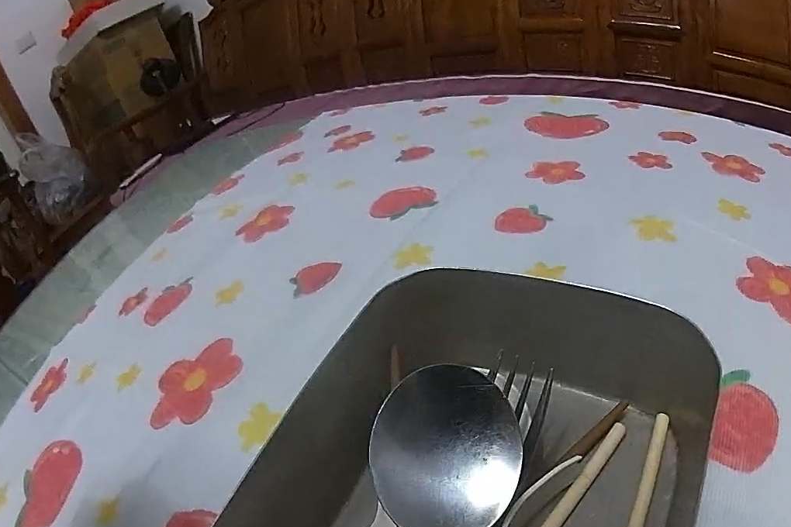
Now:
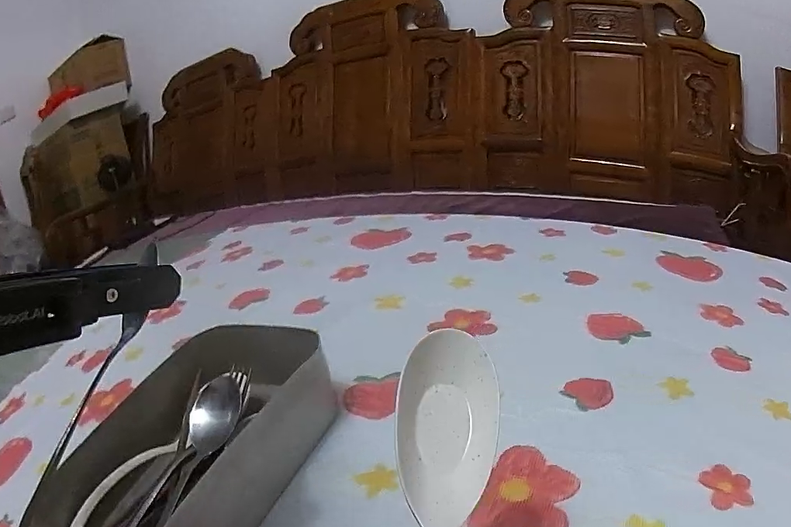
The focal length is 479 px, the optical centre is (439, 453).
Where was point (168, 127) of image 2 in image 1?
[217, 22]
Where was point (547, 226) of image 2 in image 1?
[772, 139]
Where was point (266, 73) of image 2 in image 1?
out of view
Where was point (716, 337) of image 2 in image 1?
out of view
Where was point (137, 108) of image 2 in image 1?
[178, 9]
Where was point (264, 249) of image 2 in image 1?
[390, 133]
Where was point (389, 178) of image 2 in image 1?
[497, 59]
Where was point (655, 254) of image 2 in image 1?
out of view
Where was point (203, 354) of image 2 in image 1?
[399, 321]
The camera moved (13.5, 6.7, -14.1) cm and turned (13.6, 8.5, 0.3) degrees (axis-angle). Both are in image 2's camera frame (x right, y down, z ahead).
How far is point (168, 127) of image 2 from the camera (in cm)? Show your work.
Match in image 1: (217, 22)
Lens distortion: too large to triangulate
Depth by eye ≈ 136.8 cm
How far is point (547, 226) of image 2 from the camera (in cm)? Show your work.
Match in image 1: (772, 139)
Lens distortion: too large to triangulate
Depth by eye ≈ 55.8 cm
